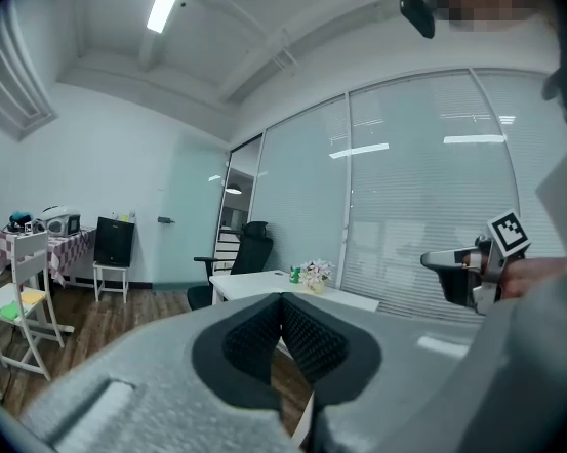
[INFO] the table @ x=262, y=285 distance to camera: 88 cm
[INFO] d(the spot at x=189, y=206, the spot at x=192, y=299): 145 cm
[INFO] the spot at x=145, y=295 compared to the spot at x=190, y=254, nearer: the spot at x=145, y=295
